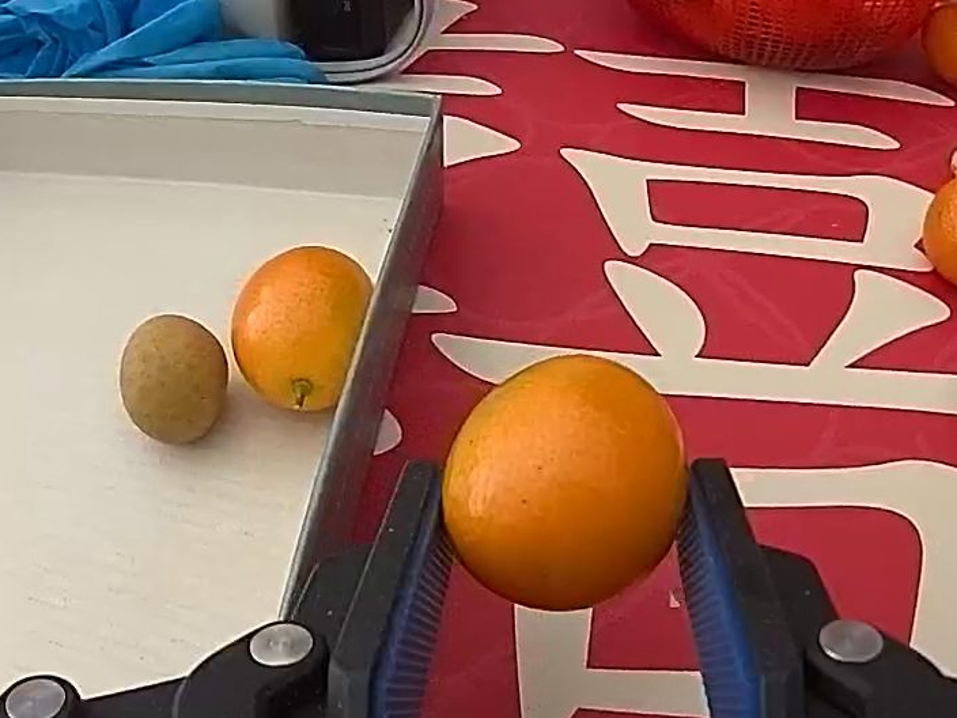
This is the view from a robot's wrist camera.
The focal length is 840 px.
(1) Check this for me: is the small orange at (563, 491) narrower than 60 millimetres?
Solution: Yes
(2) Which horizontal direction in the frame leads the small orange at (563, 491) to the red basket at (744, 12)?
Solution: Right
(3) In image coordinates, must the small orange at (563, 491) move up or down to reach the red basket at (744, 12)?
Solution: Up
(4) Against the small orange at (563, 491) as a reference, what is the depth of the red basket at (744, 12) relative to the camera? Answer farther or closer.
Solution: Farther
